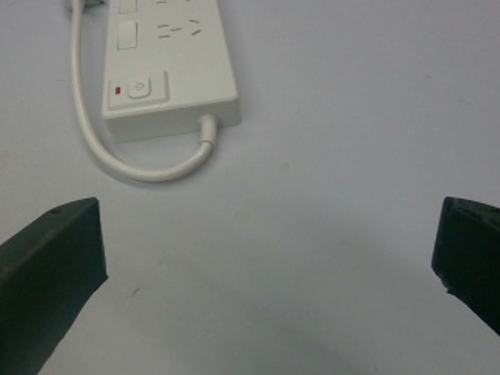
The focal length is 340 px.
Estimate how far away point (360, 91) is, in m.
0.239
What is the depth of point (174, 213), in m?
0.196
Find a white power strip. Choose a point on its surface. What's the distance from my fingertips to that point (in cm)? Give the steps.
Where the fingertips would meet: at (262, 207), depth ~ 11.2 cm
White power strip: at (171, 71), depth ~ 22.4 cm
Forward = object depth - fingertip depth = 22.4 - 11.2 = 11.2 cm
Right of the fingertips ~ -5.1 cm
Down from the fingertips ~ -8.3 cm
Distance = sqrt(forward**2 + right**2 + down**2) = sqrt(11.2**2 + (-5.1)**2 + (-8.3)**2) = 14.8 cm
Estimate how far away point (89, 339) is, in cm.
16.3
